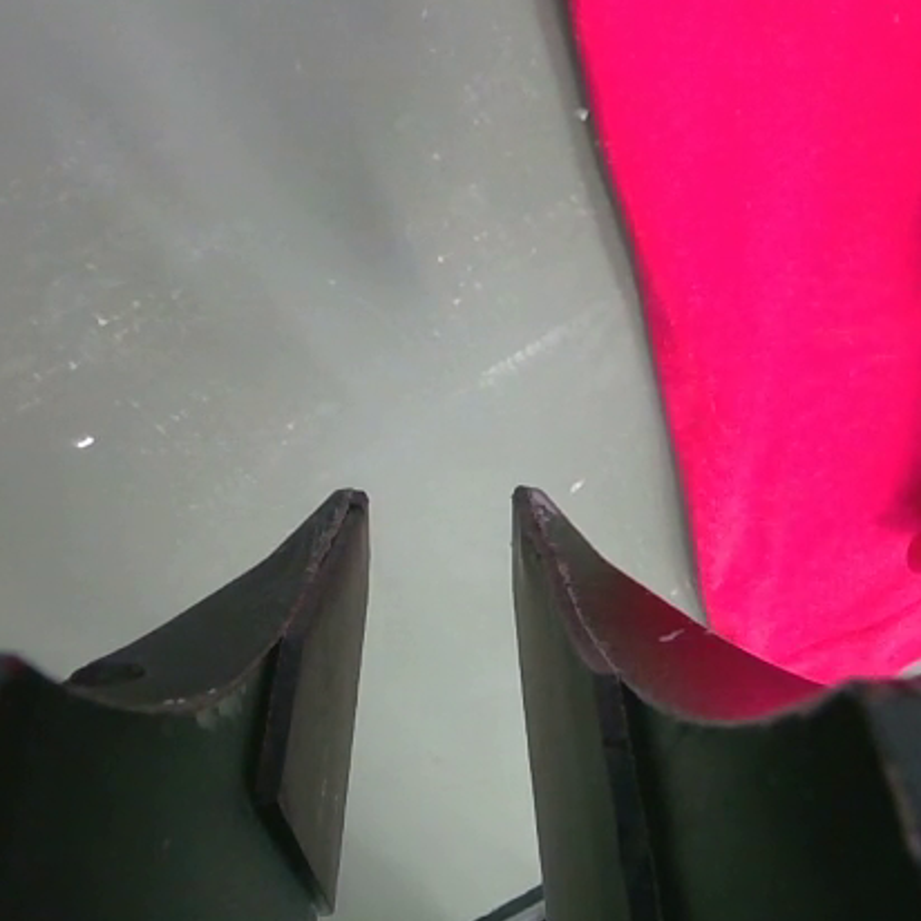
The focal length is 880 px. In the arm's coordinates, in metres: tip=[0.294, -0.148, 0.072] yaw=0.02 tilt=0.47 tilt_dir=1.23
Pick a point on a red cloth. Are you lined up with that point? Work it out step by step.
Red cloth: pixel (859, 68)
Going straight down, the gripper lands at: (396, 376)
Error right in the picture ≈ 0.097 m
Error up in the picture ≈ 0.066 m
Picture right, in the arm's axes = (cos(yaw), sin(yaw)) = (cos(0.02), sin(0.02)) = (1.000, 0.020)
Picture up, in the arm's axes = (-sin(yaw), cos(yaw)) = (-0.020, 1.000)
Move = error right × picture right + error up × picture up = 0.097 × (1.000, 0.020) + 0.066 × (-0.020, 1.000) = (0.096, 0.068) m
Target = tip + move = (0.294, -0.148) + (0.096, 0.068) = (0.390, -0.080) m
Distance to move = √(0.096² + 0.068²) = 0.118 m
Lined up (within 0.02 m)? 0.118 ≥ 0.02, so no
